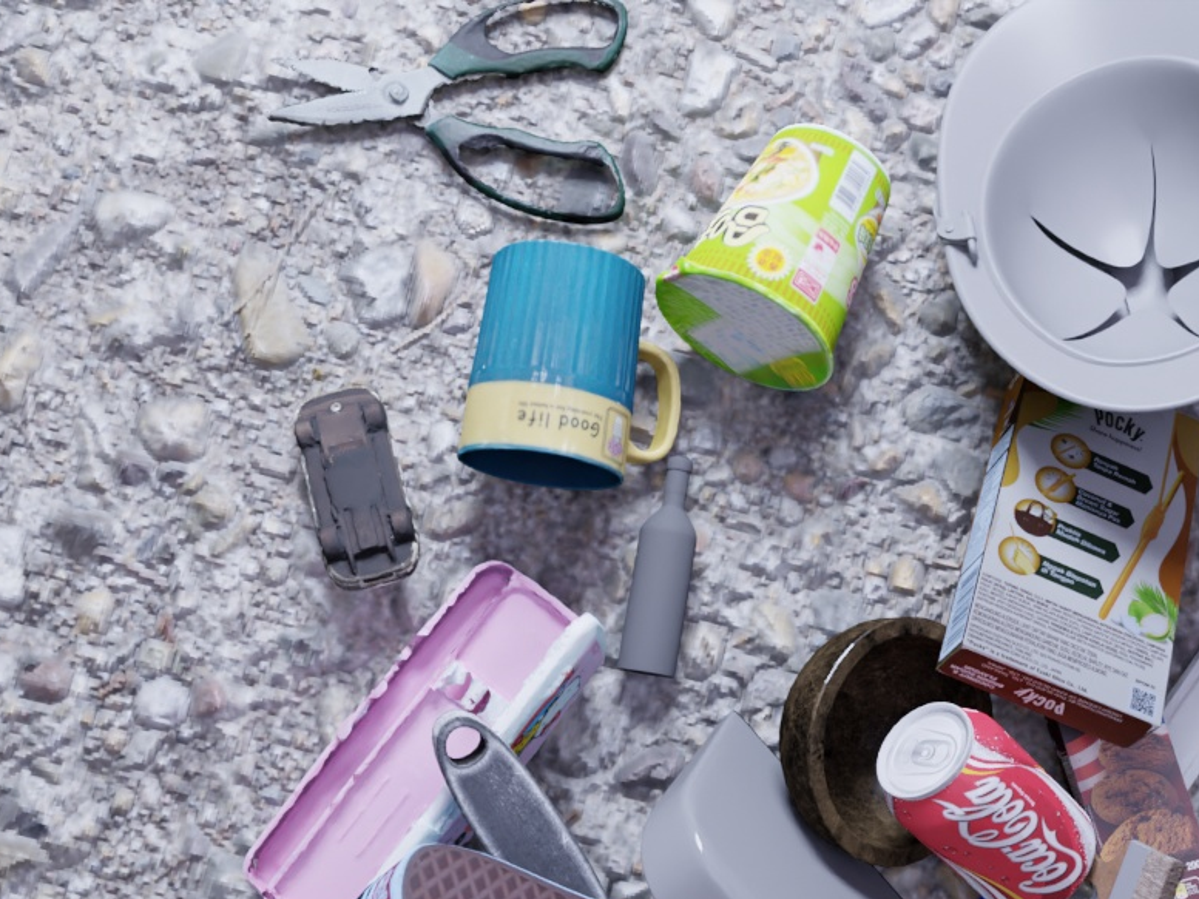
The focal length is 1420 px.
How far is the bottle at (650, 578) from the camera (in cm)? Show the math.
Edges: (682, 454), (645, 675)
Physical span ≈ 11.5 cm
Span in the image = √((682 - 645)² + (675 - 454)²) = 224 px
Depth = focal length × physical span / span in the image = 1420 × 11.5 / 224 = 72.9 cm
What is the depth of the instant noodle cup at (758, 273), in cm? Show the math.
Edges: (815, 124), (732, 374)
Physical span ≈ 13.4 cm
Span in the image = √((815 - 732)² + (374 - 124)²) = 263 px
Depth = focal length × physical span / span in the image = 1420 × 13.4 / 263 = 72.3 cm
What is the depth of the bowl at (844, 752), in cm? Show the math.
Edges: (930, 619), (831, 842)
Physical span ≈ 12.2 cm
Span in the image = √((930 - 831)² + (842 - 619)²) = 244 px
Depth = focal length × physical span / span in the image = 1420 × 12.2 / 244 = 71.0 cm
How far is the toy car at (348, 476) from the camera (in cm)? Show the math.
Edges: (331, 392), (379, 585)
Physical span ≈ 10.0 cm
Span in the image = √((379 - 331)² + (585 - 392)²) = 199 px
Depth = focal length × physical span / span in the image = 1420 × 10.0 / 199 = 71.4 cm
